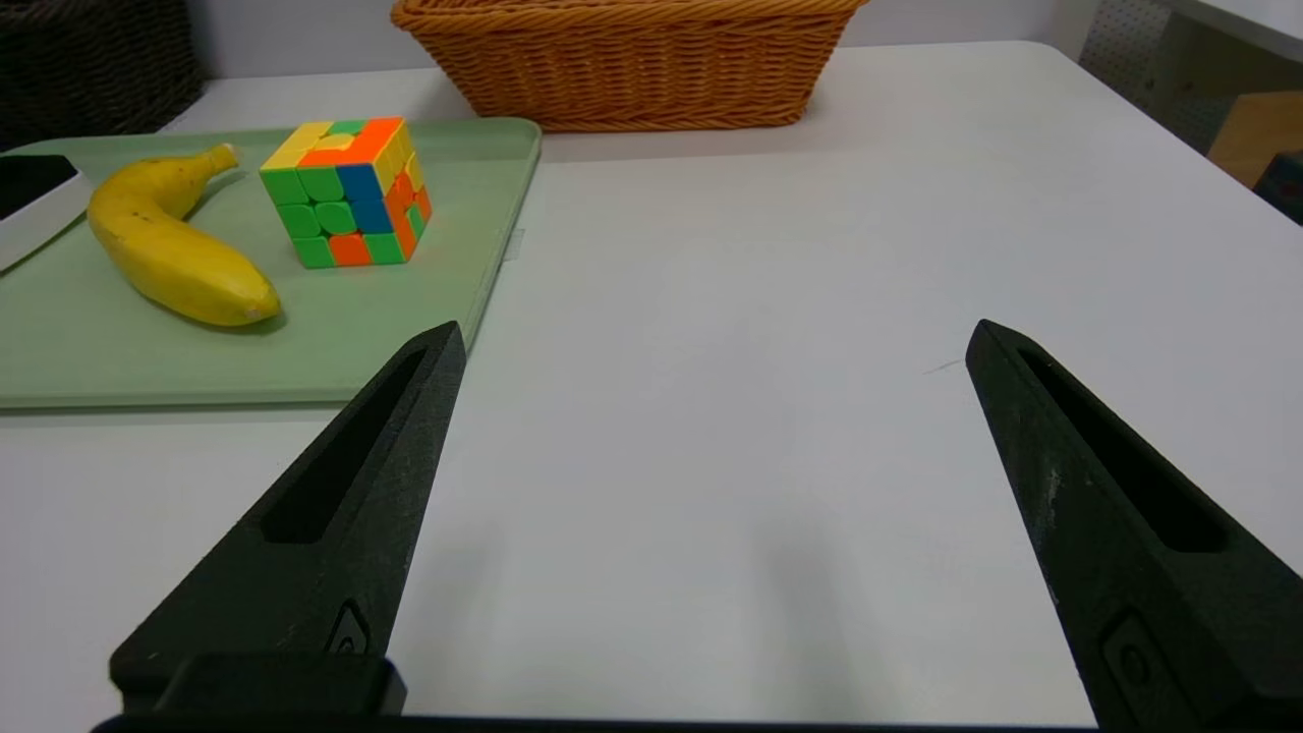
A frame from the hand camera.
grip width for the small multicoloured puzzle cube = 7.5 centimeters
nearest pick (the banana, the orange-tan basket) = the banana
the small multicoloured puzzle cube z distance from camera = 30.3 centimeters
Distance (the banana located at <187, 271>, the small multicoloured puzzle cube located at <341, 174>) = 7.8 centimeters
